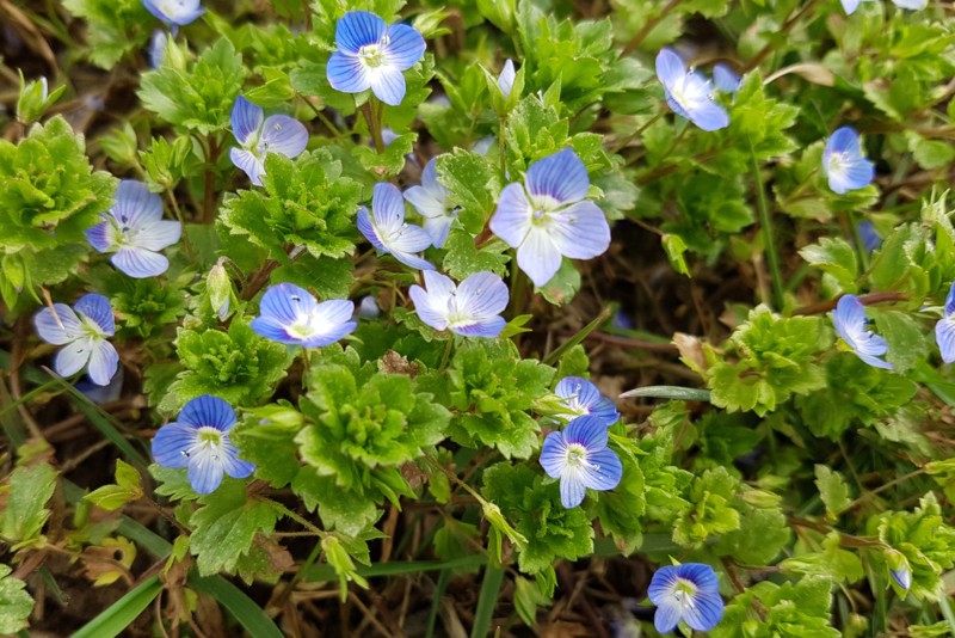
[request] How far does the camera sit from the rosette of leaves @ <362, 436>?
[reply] About 0.10 m
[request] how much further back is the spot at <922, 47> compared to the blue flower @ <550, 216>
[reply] About 0.04 m
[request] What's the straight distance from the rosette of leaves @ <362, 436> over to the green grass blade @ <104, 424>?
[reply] About 0.04 m
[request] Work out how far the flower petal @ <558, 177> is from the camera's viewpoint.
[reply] About 0.11 m
